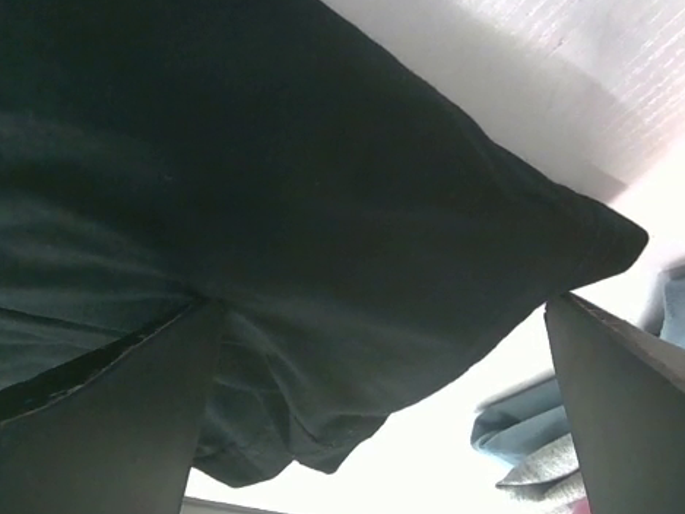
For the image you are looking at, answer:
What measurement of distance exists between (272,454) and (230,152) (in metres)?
0.130

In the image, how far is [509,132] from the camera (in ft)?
0.417

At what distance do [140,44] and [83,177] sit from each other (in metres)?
0.031

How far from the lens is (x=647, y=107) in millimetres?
121

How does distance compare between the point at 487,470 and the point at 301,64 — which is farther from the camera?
the point at 487,470

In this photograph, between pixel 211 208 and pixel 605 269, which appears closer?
pixel 211 208

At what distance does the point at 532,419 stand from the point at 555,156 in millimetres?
124

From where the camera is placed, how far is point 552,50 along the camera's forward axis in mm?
111

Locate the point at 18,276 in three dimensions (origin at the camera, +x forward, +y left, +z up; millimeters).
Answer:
(129, 70, -4)

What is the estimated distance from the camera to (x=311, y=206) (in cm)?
11.8

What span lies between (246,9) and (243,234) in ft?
0.151

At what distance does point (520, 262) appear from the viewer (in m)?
0.134

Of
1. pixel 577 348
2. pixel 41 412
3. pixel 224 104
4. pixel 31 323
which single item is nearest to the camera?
pixel 41 412

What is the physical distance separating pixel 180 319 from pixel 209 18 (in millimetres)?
65

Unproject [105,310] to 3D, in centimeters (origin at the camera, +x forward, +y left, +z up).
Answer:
(13.8, 5.5, -1.2)

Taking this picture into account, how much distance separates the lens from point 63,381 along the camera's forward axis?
0.094 metres

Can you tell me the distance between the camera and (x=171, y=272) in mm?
127

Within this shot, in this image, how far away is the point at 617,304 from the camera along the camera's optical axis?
179 mm

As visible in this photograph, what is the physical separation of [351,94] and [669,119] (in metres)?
0.076

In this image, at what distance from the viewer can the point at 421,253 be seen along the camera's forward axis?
0.127 m

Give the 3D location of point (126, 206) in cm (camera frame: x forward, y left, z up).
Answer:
(11.7, 4.3, 1.0)

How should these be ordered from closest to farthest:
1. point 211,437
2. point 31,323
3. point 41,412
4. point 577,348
1. point 41,412
2. point 577,348
3. point 31,323
4. point 211,437

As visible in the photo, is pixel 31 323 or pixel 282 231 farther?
pixel 31 323
